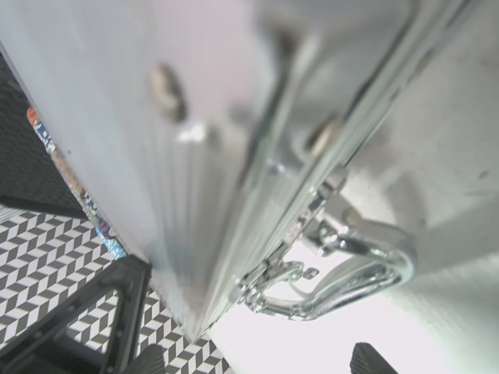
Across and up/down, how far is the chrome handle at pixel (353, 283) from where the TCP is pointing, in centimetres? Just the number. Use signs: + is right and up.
+5.0, +0.4
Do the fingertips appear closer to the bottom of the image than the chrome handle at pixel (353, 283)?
yes
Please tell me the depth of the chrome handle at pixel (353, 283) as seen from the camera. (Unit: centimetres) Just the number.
11.6
